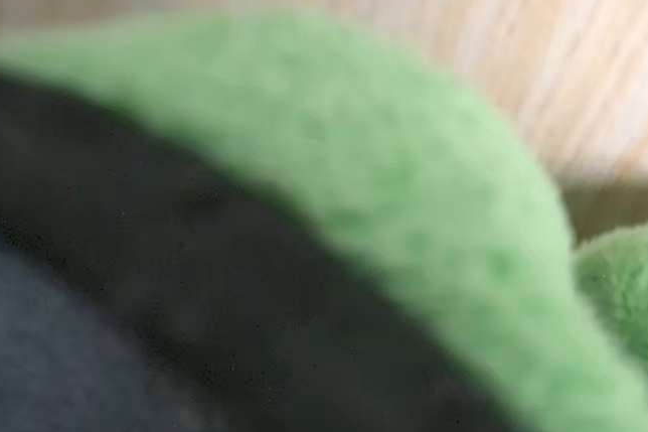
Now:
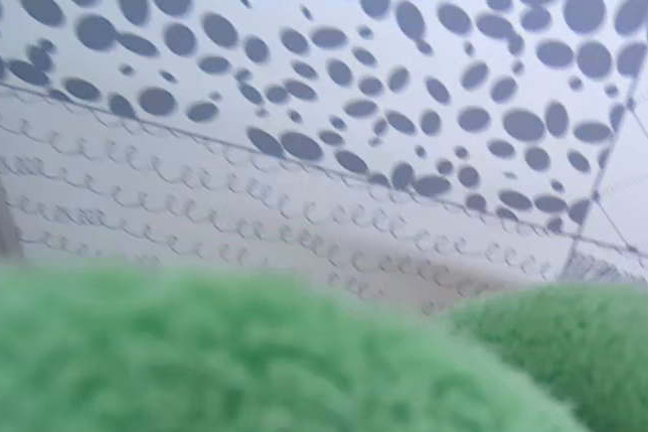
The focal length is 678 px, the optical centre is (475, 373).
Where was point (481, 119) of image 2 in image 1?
out of view
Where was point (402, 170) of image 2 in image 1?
out of view
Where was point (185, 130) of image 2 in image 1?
out of view
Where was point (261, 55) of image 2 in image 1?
out of view
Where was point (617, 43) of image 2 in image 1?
out of view
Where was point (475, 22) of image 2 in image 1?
out of view
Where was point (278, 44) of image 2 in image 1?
out of view
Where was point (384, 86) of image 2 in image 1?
out of view
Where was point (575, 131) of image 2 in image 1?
out of view
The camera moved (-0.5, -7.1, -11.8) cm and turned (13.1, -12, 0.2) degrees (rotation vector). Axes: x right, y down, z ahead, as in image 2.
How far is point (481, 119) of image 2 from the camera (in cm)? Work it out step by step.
In image 1: out of view, so can't triangulate
Estimated depth ~ 38.6 cm
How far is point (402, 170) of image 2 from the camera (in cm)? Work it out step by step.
In image 1: out of view, so can't triangulate
Estimated depth ~ 41.4 cm
